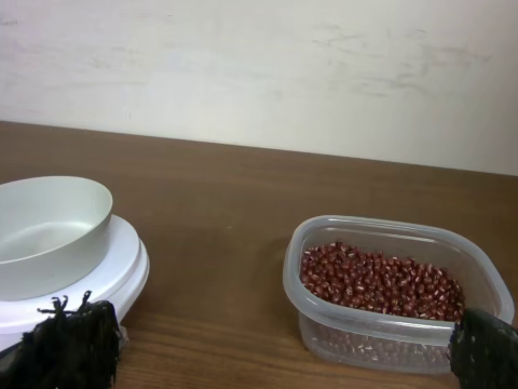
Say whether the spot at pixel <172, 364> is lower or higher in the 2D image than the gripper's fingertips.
Lower

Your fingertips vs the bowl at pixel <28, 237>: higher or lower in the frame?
Lower

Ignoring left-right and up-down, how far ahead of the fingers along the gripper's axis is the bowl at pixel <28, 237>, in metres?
About 0.191 m

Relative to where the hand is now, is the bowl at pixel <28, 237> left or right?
Left

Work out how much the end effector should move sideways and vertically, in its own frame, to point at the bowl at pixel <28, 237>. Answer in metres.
0.234 m left, 0.092 m down

